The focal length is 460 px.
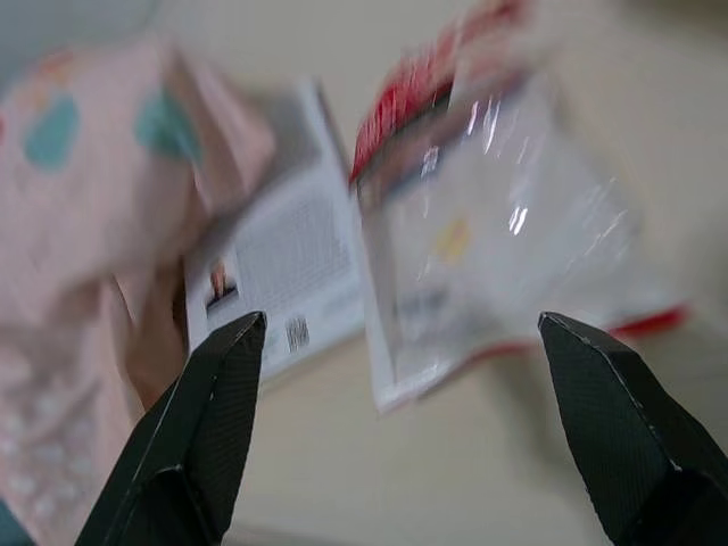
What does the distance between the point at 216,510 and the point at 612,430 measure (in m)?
0.065

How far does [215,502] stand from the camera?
0.071 metres

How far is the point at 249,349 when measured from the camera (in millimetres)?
97

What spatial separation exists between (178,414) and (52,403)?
1.005ft

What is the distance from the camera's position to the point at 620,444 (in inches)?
2.85

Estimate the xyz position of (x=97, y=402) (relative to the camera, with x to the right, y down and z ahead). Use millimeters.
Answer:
(-183, 92, 314)

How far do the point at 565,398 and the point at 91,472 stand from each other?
34.3 cm

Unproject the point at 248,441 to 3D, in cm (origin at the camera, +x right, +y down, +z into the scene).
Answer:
(-2.3, 3.4, 9.0)

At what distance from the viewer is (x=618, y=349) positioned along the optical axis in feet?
0.276

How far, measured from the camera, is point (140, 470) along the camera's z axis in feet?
0.211

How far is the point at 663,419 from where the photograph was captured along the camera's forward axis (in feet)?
0.234

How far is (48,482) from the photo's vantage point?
0.314m

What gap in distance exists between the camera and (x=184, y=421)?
0.070 m

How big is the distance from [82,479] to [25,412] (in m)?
0.060

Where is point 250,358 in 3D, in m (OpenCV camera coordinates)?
(-0.024, 0.019, 0.097)

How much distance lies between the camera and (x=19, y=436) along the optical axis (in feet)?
0.998
